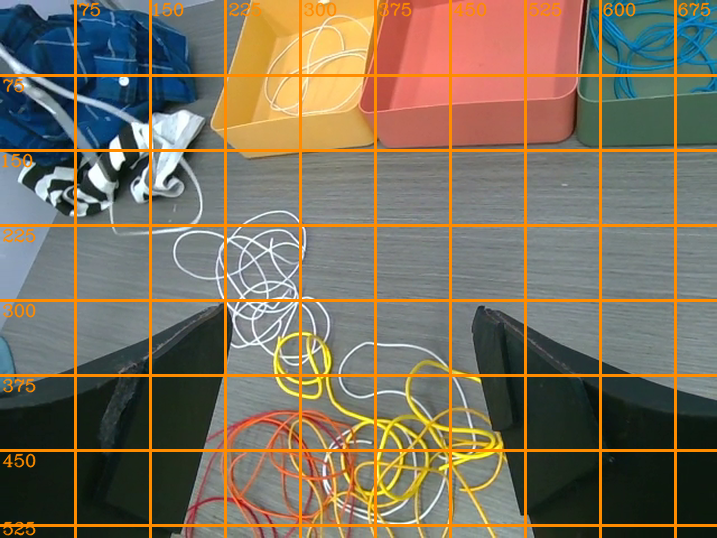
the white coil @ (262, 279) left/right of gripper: left
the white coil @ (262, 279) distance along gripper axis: 19.6 centimeters
